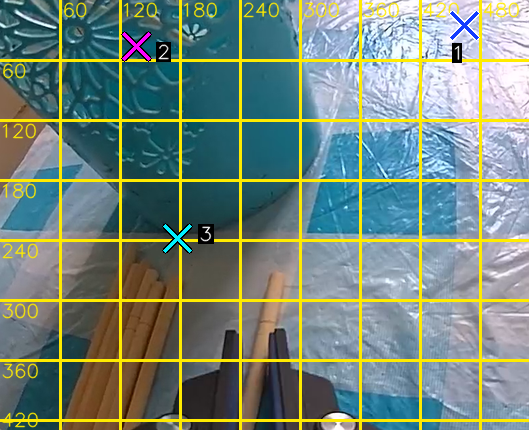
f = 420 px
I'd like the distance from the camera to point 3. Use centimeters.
Roughly 17.8 cm.
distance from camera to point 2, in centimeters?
It's about 10.8 cm away.
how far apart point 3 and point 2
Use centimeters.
Just about 9.1 cm.
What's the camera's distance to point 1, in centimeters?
I'd say 20.6 cm.
